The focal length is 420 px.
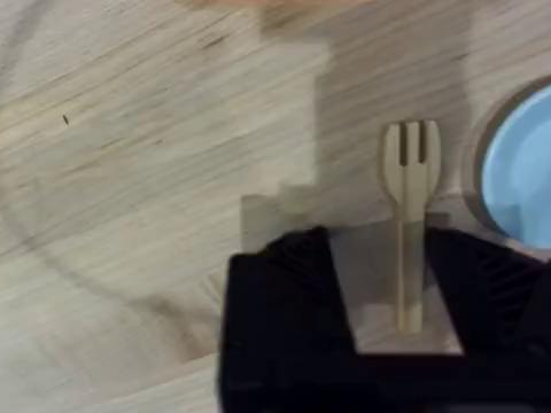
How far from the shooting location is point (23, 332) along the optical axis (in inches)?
8.99

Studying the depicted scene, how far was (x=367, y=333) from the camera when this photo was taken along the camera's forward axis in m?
0.229

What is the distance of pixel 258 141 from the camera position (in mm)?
192

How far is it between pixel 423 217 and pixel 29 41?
0.191m

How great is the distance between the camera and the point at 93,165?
0.196m

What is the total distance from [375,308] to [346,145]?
9.1 cm

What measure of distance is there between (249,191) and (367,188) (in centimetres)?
5.7

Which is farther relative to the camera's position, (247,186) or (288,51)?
(247,186)

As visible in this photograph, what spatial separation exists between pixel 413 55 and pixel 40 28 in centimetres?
15.7

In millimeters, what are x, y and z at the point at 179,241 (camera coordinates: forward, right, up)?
(209, -48, -18)

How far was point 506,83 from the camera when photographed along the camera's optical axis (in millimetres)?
183

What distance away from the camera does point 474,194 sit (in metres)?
0.199

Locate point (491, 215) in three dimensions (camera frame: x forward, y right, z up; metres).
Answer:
(0.194, 0.101, -0.004)

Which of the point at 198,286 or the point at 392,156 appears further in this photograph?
the point at 198,286

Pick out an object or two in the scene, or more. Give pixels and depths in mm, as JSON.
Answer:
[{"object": "pale wooden fork", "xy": [409, 219], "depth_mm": 200}]

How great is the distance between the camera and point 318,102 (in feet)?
0.610

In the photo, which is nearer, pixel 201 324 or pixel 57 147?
pixel 57 147

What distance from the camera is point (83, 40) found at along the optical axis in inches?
6.99
